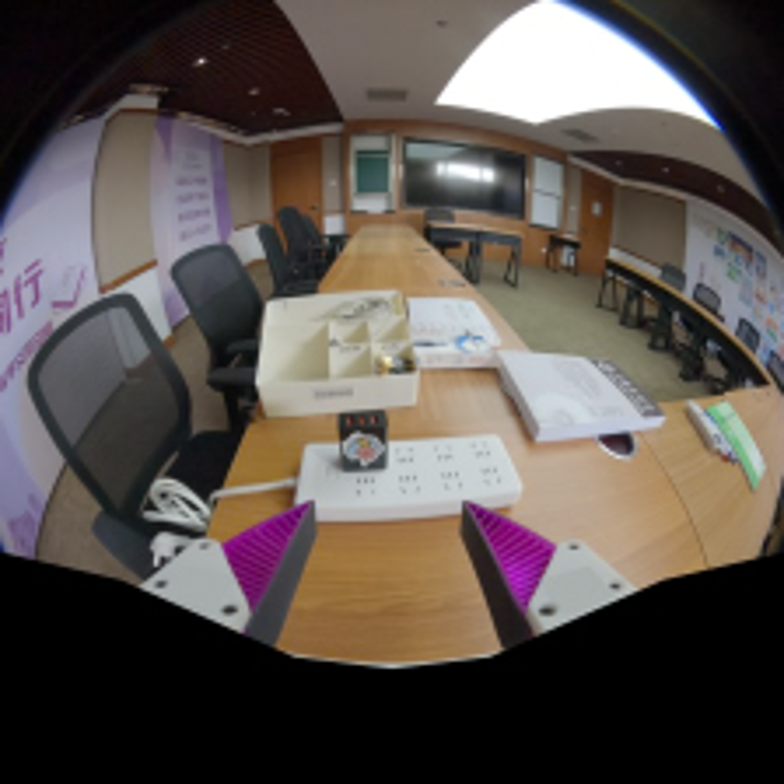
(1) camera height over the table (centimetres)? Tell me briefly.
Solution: The camera is at 26 centimetres.
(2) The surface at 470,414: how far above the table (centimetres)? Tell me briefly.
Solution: Its height is 0 centimetres.
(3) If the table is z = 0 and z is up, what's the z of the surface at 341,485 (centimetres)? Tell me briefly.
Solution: Its height is 3 centimetres.
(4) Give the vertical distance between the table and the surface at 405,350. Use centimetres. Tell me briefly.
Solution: It's 6 centimetres up.
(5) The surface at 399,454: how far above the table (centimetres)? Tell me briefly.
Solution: Its height is 3 centimetres.
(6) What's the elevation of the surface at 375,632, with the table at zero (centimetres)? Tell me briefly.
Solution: It's 0 centimetres up.
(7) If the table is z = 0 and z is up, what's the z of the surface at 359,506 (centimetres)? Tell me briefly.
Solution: It's 3 centimetres up.
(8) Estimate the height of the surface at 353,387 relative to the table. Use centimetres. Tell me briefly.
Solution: It's 4 centimetres up.
